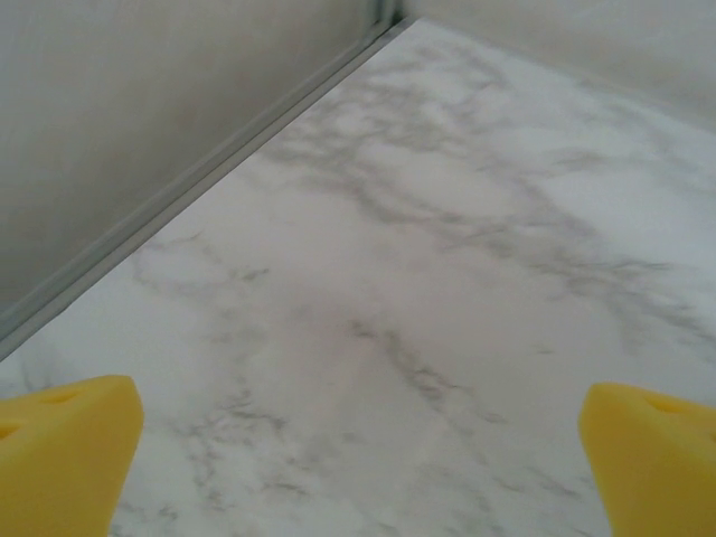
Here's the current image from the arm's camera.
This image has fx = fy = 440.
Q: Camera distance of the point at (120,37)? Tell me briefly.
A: 0.263 m.
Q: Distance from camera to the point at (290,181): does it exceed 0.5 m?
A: No.
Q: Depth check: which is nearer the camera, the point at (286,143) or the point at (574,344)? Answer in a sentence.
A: Pretty sure it's the point at (574,344).
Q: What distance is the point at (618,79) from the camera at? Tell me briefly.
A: About 0.402 m from the camera.
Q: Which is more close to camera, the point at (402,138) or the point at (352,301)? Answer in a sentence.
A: The point at (352,301) is nearer.
